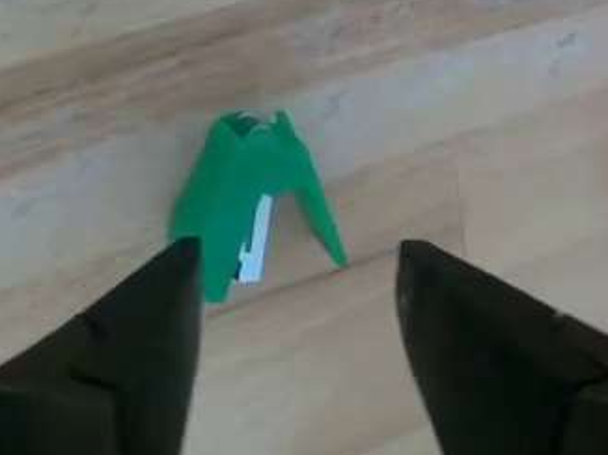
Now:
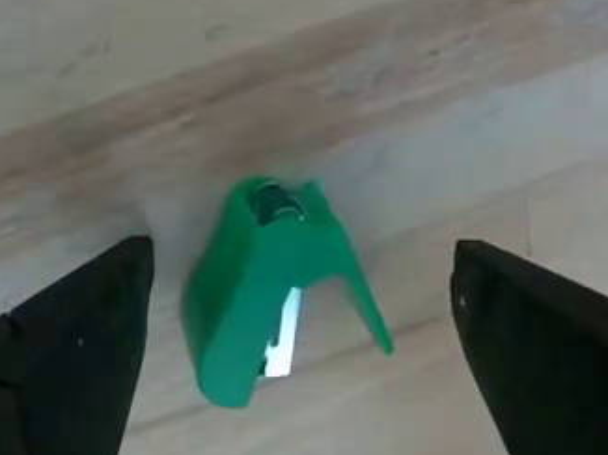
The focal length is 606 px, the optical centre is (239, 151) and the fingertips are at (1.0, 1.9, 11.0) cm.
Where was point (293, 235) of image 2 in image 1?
[266, 148]
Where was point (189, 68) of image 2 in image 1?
[185, 15]
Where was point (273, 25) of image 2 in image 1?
out of view
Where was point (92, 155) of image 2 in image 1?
[104, 83]
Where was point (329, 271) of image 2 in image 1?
[295, 185]
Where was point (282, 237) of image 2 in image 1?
[257, 148]
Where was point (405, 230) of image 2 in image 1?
[358, 169]
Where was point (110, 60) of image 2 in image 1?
[123, 5]
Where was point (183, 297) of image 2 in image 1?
[172, 212]
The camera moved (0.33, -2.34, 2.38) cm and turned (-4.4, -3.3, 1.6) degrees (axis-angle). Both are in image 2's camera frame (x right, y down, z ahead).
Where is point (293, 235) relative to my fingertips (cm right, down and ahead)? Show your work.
In image 1: (266, 148)
Lens distortion: small
With the camera's turn undone = (266, 148) rotated by (4.4, 3.3, -1.6) degrees = (301, 100)
Shift in y = 100 - 235 = -135 px
Pixels from centre = 100 - 151 = -51 px
Depth = (focal length × move down - pixels from centre × move ahead) / shift = (606 × (-2.34) - (-51) × 2.38) / (-135) = (-1418.04 - (-121.38)) / (-135) = -1296.66 / (-135) = 9.6 cm
Right of the camera = (x - centre x) × depth / focal length = (293 - 239) × 9.6 / 606 = 0.9 cm
Down from the camera = (y - centre y) × depth / focal length = (235 - 151) × 9.6 / 606 = 1.3 cm
Offset = (right, down, depth) - fingertips = (0.9, 1.3, 9.6) - (1.0, 1.9, 11.0) = (-0.1, -0.6, -1.4) cm
Would closing now pinch that exact spot? yes
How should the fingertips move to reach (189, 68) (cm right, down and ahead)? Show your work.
In image 1: (185, 15)
Lens distortion: small
With the camera's turn undone = (185, 15) rotated by (4.4, 3.3, -1.6) degrees = (215, -33)
Shift in y = -33 - 68 = -101 px
Pixels from centre = -33 - 151 = -184 px
Depth = (focal length × move down - pixels from centre × move ahead) / shift = (606 × (-2.34) - (-184) × 2.38) / (-101) = (-1418.04 - (-437.92)) / (-101) = -980.12 / (-101) = 9.7 cm
Right of the camera = (x - centre x) × depth / focal length = (189 - 239) × 9.7 / 606 = -0.8 cm
Down from the camera = (y - centre y) × depth / focal length = (68 - 151) × 9.7 / 606 = -1.3 cm
Offset = (right, down, depth) - fingertips = (-0.8, -1.3, 9.7) - (1.0, 1.9, 11.0) = (-1.8, -3.2, -1.3) cm
Would closing now pinch that exact spot? no
